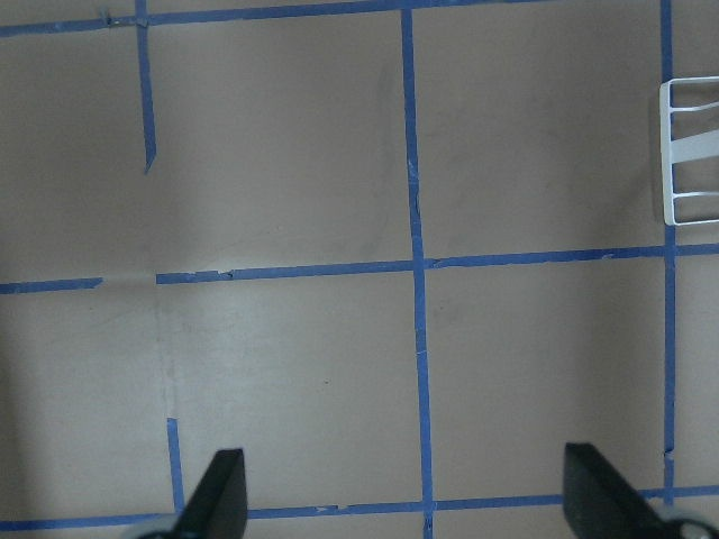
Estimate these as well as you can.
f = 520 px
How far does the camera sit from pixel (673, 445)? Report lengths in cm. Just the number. 51.6
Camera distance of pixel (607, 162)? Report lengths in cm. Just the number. 48.7
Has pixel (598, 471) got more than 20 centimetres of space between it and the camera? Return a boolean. false
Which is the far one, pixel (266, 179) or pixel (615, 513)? pixel (266, 179)
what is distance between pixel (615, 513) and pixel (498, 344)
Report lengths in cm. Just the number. 39.9
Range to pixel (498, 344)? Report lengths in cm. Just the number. 50.6
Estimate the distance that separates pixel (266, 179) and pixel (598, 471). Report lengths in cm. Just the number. 41.3
